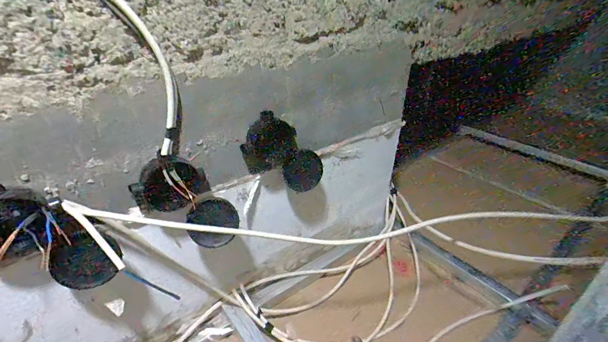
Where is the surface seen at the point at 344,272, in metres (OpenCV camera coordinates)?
(0.105, 0.265, 0.831)

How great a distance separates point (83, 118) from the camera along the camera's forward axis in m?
0.400

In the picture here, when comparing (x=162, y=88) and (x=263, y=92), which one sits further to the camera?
(x=263, y=92)

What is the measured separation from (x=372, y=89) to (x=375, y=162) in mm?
196

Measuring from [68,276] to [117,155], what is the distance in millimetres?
173

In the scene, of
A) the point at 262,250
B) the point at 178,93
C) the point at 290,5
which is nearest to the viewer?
the point at 178,93

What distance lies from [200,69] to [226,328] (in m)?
0.529

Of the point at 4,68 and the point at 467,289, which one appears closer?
the point at 4,68

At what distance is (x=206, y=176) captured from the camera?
54.2 cm

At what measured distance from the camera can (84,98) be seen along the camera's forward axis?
394mm

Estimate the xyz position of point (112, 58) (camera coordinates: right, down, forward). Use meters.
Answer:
(-0.241, -0.141, 0.401)

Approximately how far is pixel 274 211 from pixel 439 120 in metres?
0.420

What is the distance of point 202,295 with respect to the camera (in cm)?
64.8

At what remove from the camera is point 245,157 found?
57.2 cm

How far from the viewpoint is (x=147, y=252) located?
527mm

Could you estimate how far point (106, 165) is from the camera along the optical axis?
434mm

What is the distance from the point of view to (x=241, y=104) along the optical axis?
0.521 m

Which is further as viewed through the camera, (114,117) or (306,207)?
(306,207)

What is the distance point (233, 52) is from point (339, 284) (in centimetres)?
62.1

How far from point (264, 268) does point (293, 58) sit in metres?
0.465

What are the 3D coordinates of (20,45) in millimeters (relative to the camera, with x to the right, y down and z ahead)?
(-309, -136, 347)

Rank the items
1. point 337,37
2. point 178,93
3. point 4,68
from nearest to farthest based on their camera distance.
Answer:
point 4,68 < point 178,93 < point 337,37

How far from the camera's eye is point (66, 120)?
391mm
